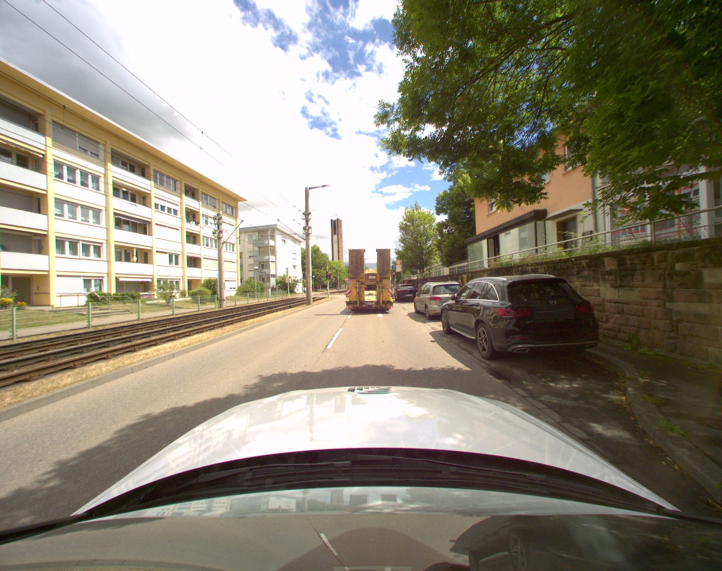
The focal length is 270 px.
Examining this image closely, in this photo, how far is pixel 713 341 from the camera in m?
3.89

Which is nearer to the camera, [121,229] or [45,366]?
[45,366]

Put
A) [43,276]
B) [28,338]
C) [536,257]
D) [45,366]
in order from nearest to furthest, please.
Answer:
[45,366] → [536,257] → [28,338] → [43,276]

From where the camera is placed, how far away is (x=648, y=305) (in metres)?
4.78

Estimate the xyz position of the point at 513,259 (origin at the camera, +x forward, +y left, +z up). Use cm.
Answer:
(950, -519, 86)

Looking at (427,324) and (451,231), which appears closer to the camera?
(427,324)

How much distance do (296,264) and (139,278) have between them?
1484 inches

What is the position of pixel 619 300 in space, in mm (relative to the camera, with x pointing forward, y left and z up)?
(5338, -4998, -321)

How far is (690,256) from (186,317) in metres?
20.1

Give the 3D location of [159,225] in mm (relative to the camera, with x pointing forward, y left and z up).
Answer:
(26699, 20416, 5683)

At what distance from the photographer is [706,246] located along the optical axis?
3924mm

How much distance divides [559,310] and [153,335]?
12524mm

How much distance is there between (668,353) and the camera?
4493 mm

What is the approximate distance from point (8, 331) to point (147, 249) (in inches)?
620

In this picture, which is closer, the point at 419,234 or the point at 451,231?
the point at 451,231

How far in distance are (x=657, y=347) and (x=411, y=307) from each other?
13028 mm

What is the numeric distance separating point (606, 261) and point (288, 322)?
10.4 meters

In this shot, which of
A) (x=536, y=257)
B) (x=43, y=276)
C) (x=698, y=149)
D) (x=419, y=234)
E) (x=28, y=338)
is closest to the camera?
(x=698, y=149)

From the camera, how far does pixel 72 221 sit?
1957cm

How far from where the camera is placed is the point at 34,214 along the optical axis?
680 inches

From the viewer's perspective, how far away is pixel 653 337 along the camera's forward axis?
4.74 meters

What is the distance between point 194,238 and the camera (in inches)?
1374

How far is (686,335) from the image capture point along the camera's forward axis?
4.24m
